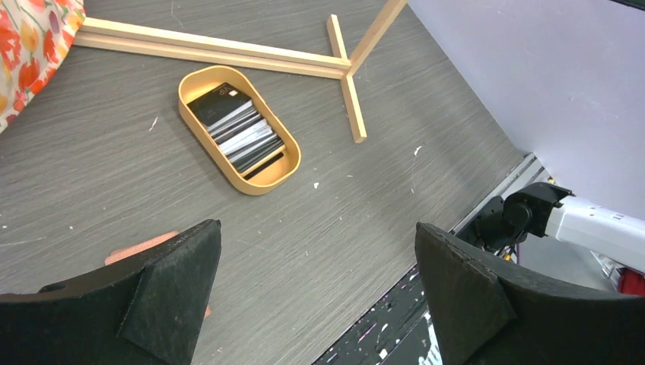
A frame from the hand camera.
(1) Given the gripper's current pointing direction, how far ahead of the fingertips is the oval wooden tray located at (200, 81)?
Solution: Roughly 32.5 centimeters.
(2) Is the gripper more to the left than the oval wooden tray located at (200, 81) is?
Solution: No.
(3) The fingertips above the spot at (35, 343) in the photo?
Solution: Yes.
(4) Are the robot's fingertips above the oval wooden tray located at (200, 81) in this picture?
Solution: No.
